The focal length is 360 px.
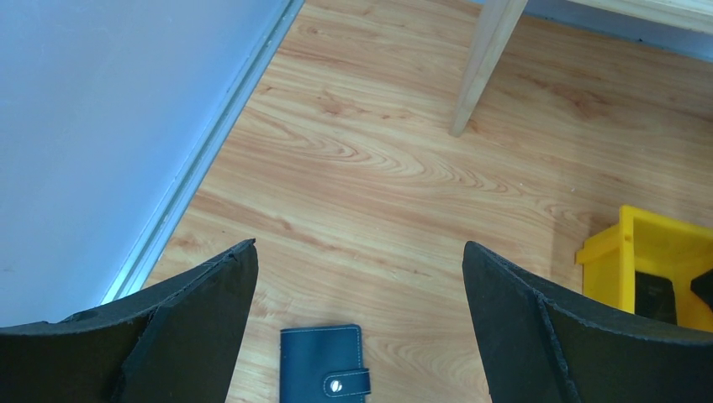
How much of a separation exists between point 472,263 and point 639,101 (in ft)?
1.743

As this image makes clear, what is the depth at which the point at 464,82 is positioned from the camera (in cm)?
42.3

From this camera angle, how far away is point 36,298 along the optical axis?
318 mm

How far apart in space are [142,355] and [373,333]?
310mm

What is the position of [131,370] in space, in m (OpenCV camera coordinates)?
(-0.044, 0.031, 0.068)

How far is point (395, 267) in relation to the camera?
0.389m

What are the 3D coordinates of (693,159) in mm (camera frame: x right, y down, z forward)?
(430, -59, 467)

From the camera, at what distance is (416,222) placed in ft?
1.350

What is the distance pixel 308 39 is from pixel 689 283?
21.65 inches

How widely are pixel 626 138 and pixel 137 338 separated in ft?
1.896

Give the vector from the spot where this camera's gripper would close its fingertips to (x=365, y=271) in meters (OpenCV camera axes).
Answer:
(0.004, 0.053, 0.236)

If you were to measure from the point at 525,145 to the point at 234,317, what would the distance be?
439 millimetres

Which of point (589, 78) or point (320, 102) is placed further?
point (589, 78)

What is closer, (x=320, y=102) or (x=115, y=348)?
(x=115, y=348)

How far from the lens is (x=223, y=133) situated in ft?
1.479

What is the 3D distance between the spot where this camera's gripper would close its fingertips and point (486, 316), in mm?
55

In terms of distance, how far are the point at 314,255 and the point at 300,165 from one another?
0.369 feet

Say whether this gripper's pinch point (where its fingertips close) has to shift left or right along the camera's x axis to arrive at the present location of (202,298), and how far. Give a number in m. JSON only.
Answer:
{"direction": "left", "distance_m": 0.042}

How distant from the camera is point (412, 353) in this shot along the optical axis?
0.354 m

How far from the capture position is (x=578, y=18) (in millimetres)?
558

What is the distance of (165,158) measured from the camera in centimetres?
42.4

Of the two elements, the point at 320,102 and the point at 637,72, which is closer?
the point at 320,102

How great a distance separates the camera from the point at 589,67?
1.731ft

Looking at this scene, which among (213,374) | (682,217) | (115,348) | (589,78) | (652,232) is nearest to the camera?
(115,348)

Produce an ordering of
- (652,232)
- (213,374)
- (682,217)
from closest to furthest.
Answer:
(213,374), (652,232), (682,217)

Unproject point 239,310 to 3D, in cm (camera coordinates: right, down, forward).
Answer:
(-4.3, 3.7, 12.7)

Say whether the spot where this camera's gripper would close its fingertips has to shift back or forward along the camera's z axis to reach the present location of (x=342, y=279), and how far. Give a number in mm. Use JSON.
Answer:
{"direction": "forward", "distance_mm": 231}
